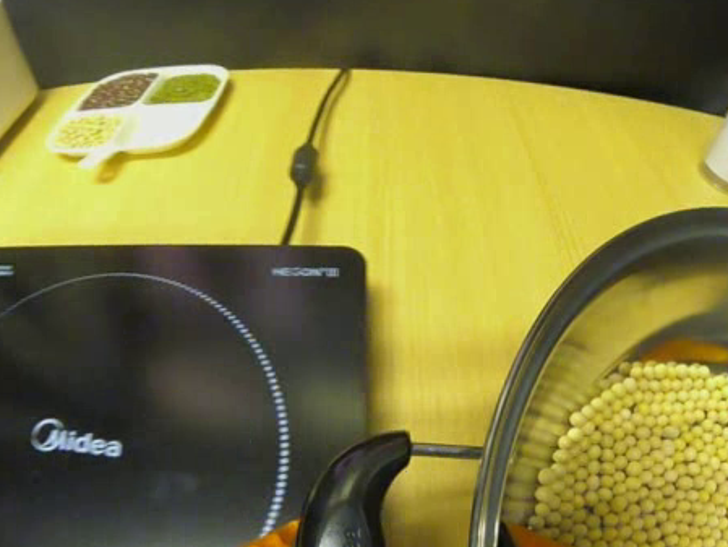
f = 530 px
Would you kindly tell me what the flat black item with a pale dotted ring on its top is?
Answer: It is an electric cooktop, likely an induction one.
Estimate depth: pixel (302, 78). [inches] Digits only.
Answer: 19.3
How much deeper does pixel (214, 197) sit in the image than pixel (146, 507) in inches? Digits only.
Answer: 7.7
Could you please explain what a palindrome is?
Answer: A palindrome is a word or phrase that reads the same forwards and backwards, such as "level".
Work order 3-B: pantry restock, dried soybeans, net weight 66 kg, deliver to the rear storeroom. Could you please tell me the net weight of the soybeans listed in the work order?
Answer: 66 kg
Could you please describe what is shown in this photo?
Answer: A black Midea cooktop sits on a light wooden table, with a pot-like container of round, pale yellow beans at the lower right. Farther back is a white divided dish holding dark red, green and pale yellow beans or grains. A black cord runs from the cooktop toward the back of the table.
distance camera the induction cooktop seen at (120, 448)
[inches] Digits only.
Answer: 7.8
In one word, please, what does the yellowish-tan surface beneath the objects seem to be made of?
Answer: Wood
How far does pixel (146, 495) lie from the point of view of this shot in inches? Digits only.
Answer: 7.2
